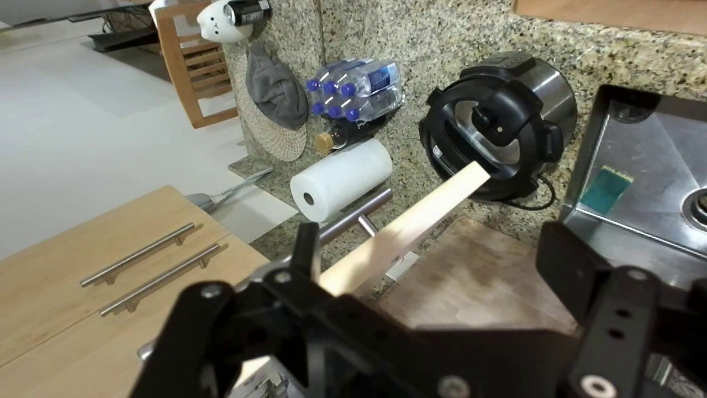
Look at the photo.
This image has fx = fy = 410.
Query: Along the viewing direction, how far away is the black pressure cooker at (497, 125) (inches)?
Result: I'd say 26.4 in.
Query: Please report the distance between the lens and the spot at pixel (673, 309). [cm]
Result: 11.1 cm or so.
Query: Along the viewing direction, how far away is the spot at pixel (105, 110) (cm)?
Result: Somewhere near 224.4 cm.
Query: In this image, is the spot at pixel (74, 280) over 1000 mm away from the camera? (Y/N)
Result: N
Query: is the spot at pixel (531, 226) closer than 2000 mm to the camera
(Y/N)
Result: Y
